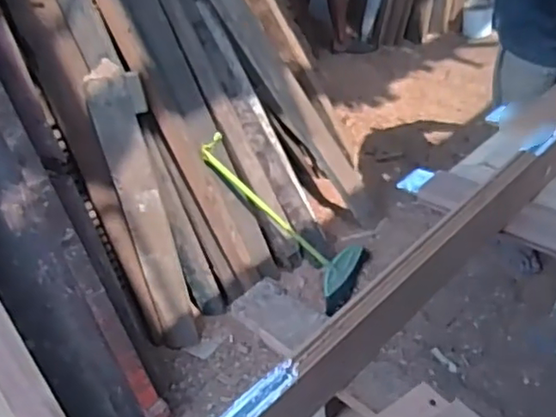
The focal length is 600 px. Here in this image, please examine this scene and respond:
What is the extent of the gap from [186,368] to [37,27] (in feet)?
3.553

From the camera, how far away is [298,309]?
95.8 cm

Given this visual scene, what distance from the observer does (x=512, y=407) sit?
5.589 feet

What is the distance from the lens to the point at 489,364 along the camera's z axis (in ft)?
6.051

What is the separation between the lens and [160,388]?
6.068 ft

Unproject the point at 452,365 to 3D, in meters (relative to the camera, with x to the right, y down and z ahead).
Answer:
(0.546, 0.494, 1.857)

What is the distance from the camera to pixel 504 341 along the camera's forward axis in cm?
190.3

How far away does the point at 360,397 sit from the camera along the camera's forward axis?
2.683ft

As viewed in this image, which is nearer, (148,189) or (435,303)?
(148,189)

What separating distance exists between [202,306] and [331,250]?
517 millimetres

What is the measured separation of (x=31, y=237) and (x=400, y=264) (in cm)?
101.2

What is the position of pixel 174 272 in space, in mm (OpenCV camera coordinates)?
(-327, 204, 1906)

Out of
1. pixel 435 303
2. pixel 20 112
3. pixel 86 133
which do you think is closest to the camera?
pixel 20 112

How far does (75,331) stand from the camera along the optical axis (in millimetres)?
1680

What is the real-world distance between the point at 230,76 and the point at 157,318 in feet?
2.669

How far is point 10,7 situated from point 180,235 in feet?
2.602

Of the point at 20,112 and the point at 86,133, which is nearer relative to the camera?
the point at 20,112

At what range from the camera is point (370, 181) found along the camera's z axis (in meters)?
2.769

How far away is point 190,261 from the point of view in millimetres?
1969

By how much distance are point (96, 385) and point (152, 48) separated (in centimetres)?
97.8

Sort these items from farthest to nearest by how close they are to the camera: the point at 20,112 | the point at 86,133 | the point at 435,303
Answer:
the point at 435,303
the point at 86,133
the point at 20,112

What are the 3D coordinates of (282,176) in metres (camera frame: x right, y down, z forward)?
(0.015, -0.110, 2.127)
